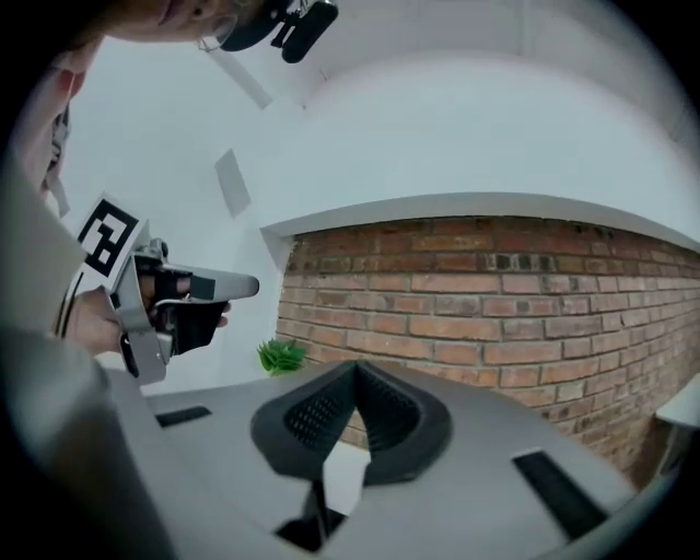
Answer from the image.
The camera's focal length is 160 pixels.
**Question:** Need the camera-distance difference: point (290, 268) minus point (329, 222). A rough figure will do.
**Answer:** around 138 mm

**Question:** How far from the camera would you say point (500, 290) is? A rough figure will do.
**Answer:** around 341 mm

**Question:** camera to point (264, 226) distance pls
A rough figure will do.
**Answer:** around 527 mm

